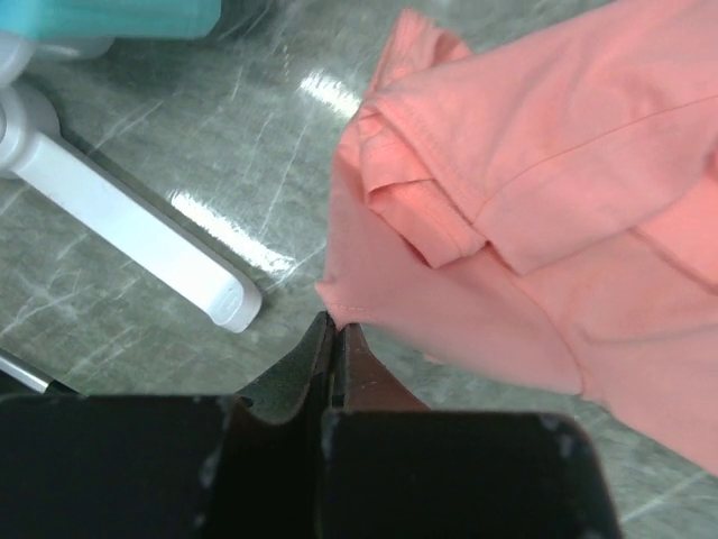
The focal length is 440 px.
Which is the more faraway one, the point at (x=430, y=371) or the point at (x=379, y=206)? the point at (x=430, y=371)
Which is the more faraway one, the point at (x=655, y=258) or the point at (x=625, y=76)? the point at (x=655, y=258)
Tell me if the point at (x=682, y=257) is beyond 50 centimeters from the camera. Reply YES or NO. NO
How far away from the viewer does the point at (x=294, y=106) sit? 26.2 centimeters
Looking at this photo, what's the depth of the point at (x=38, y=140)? 24.8 centimeters
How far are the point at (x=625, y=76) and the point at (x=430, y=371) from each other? 20.1 centimeters
